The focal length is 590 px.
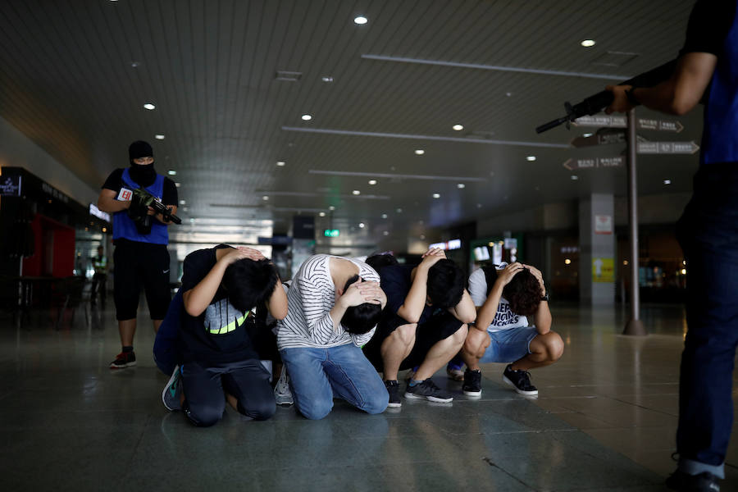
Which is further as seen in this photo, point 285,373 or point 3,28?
point 3,28

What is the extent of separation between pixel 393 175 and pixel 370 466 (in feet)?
44.2

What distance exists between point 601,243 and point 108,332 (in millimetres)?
15585

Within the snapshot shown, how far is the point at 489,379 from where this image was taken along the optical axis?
12.3 ft

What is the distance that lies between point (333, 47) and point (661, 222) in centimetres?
1506

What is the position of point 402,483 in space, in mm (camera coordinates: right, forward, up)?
(99, 1753, -710)

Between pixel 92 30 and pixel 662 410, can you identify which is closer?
pixel 662 410

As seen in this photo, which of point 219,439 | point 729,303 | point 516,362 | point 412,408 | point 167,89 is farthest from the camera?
point 167,89

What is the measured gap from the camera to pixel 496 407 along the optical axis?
285cm

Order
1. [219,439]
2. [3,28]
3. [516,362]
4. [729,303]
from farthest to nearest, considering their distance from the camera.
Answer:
1. [3,28]
2. [516,362]
3. [219,439]
4. [729,303]

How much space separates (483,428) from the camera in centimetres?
244

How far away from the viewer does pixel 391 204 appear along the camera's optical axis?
20719 mm

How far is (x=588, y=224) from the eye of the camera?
18.4 m

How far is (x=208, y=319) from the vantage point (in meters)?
2.59

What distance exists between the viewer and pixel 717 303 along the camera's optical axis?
1.57 meters

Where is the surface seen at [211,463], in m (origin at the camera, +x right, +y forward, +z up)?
(-0.51, 1.92, -0.71)

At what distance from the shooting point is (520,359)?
132 inches

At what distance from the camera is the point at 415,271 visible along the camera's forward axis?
285 cm

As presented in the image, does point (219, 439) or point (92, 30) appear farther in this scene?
point (92, 30)

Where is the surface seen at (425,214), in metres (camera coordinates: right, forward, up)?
(2.27, 23.30, 1.26)

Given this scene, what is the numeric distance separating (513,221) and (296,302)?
20572 millimetres

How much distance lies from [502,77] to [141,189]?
567 cm

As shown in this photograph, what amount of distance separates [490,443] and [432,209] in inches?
783
